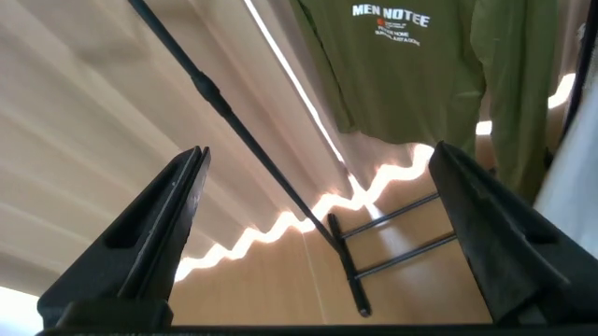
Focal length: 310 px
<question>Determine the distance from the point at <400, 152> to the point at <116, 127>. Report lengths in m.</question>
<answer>About 0.891 meters apart.</answer>
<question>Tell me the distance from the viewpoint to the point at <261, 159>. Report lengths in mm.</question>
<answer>Roughly 686 millimeters from the viewpoint.</answer>
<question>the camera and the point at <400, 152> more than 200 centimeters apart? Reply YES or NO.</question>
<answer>NO</answer>
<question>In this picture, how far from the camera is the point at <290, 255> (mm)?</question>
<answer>The camera is 1200 millimeters from the point at <290, 255>.</answer>
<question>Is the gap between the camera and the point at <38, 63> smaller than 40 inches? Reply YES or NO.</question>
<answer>YES</answer>
